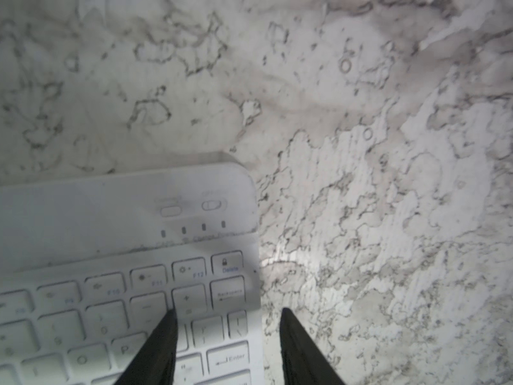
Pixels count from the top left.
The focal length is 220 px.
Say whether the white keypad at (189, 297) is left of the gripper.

yes

